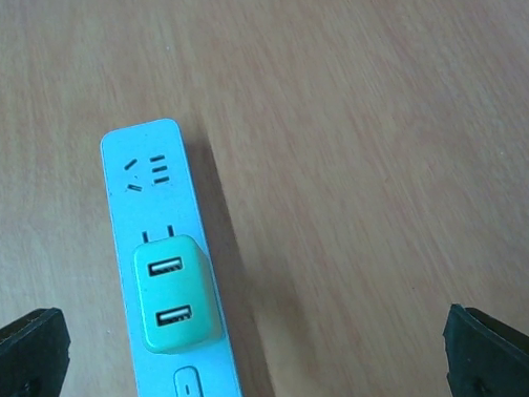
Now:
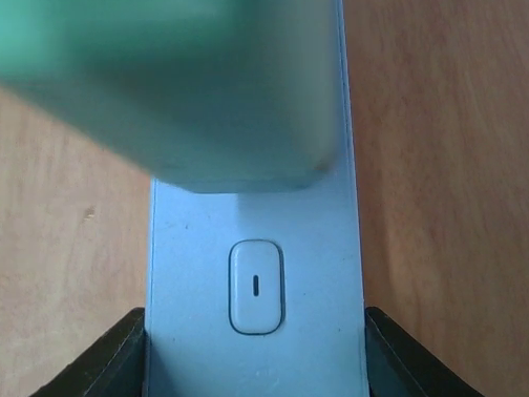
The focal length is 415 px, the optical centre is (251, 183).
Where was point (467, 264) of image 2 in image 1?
[272, 330]
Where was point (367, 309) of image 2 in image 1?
on the gripper
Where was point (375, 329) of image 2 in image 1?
on the gripper
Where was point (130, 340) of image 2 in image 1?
on the gripper
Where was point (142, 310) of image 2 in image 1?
on the gripper
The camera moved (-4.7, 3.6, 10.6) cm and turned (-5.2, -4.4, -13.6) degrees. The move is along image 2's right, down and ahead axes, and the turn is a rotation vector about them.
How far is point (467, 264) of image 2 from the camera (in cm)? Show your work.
Same point in image 1: (272, 330)
Lens distortion: small
With the camera's turn undone = (272, 330) rotated by (5.2, 4.4, 13.6) degrees = (273, 294)
Parallax in x = 273 − 467 = -194 px
Pixels from centre = 273 − 251 = 22 px
Depth = (focal length × move right − pixels from centre × move ahead) ÷ parallax = (415 × (-4.7) − 22 × 10.6) ÷ (-194) = (-1950.5 − 233.2) ÷ (-194) = -2183.7 ÷ (-194) = 11.3 cm
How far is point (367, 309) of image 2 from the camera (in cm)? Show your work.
Same point in image 1: it moves with the camera, so can't triangulate
Estimated depth ≈ 9.0 cm
